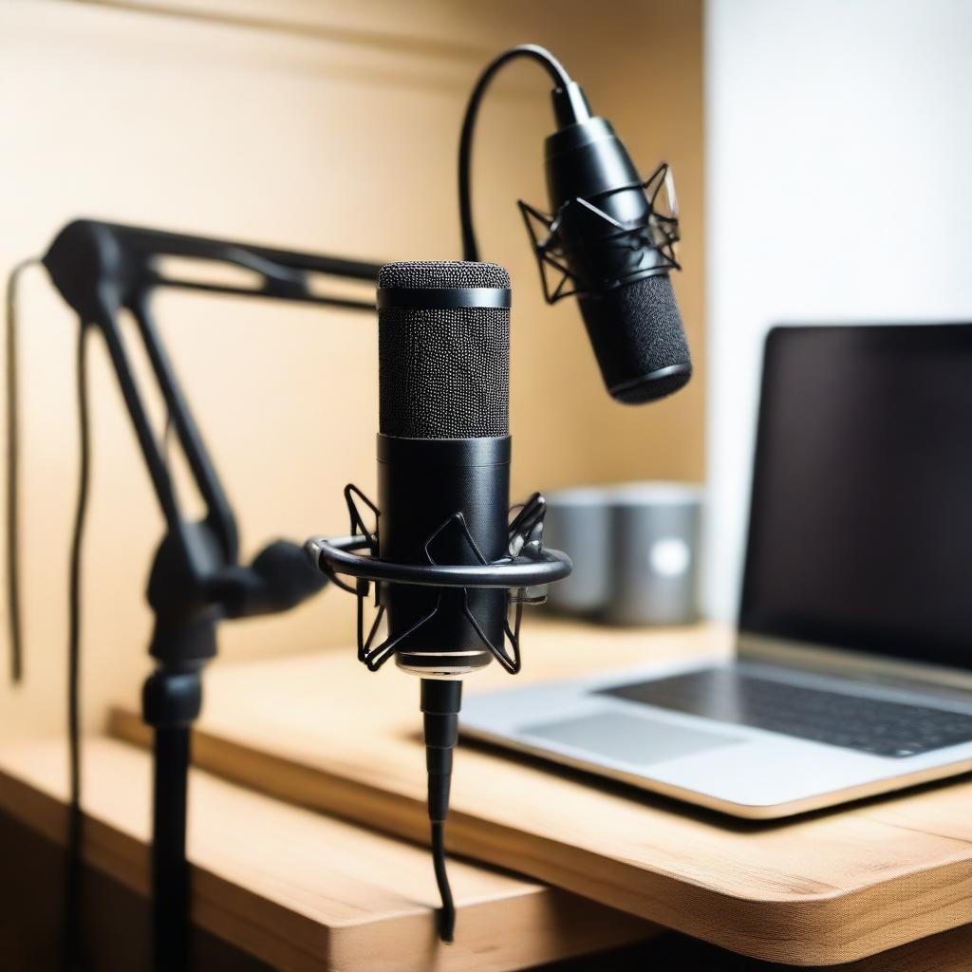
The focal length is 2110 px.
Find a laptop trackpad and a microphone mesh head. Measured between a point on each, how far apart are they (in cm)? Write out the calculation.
Laptop trackpad: pixel (628, 738), depth ≈ 104.1 cm
Microphone mesh head: pixel (444, 357), depth ≈ 81.0 cm
Offset across the image ≈ 19.4 cm
Depth offset = 104.1 − 81.0 = 23.1 cm
Total distance = √(offset across the image² + depth offset²) = √(19.4² + 23.1²) = 30.2 cm
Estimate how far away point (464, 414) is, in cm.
81.8
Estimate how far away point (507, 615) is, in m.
0.827
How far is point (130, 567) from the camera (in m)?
1.335
